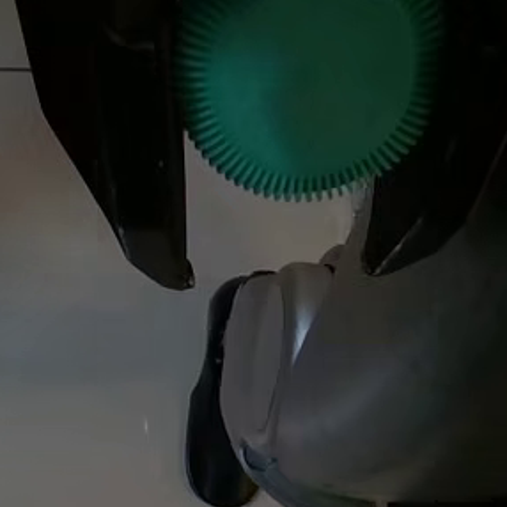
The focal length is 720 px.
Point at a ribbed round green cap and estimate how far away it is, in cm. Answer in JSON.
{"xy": [307, 43], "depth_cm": 6.8}
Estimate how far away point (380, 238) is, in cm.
9.8
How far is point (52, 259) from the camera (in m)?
0.570
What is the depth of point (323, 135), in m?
0.075
